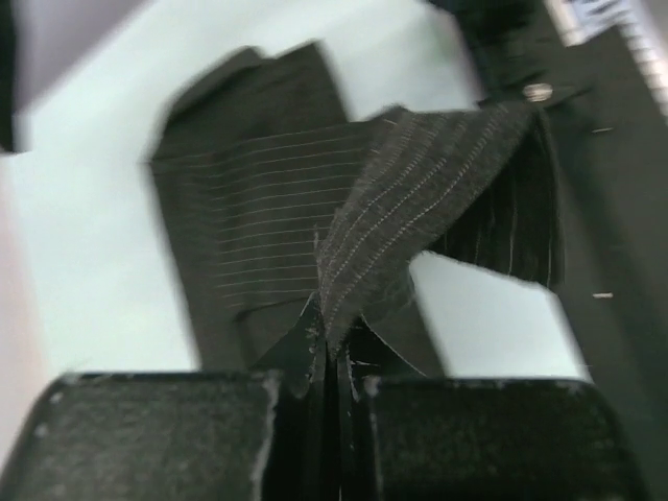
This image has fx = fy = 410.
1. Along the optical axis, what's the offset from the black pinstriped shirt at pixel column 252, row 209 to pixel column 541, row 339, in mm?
-116
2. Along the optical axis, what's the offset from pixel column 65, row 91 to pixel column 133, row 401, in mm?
-600
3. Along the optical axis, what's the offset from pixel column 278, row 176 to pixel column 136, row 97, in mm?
126
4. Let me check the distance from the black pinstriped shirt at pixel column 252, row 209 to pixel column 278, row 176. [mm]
47
